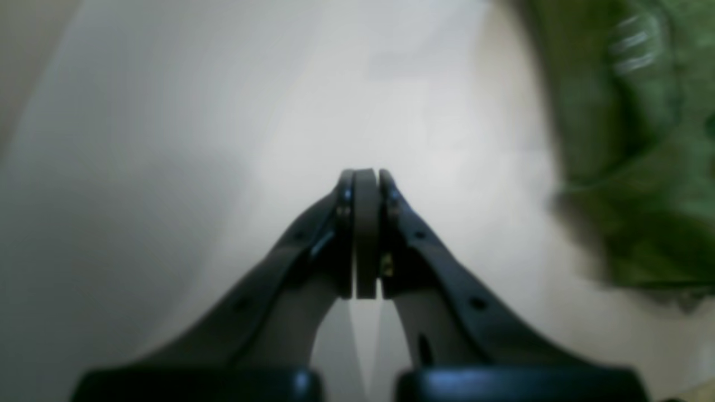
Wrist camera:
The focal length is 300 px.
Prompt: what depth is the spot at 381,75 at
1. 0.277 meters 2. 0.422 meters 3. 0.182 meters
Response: 3

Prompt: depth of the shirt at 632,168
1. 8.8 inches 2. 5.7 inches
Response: 2

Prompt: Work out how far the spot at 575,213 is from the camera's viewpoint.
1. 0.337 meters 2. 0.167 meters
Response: 2

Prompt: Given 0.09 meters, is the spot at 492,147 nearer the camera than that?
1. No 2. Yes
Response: 1

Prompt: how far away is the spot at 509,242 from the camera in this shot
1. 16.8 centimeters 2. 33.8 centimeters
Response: 1

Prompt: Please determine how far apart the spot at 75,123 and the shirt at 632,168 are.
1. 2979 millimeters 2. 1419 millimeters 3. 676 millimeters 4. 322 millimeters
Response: 4

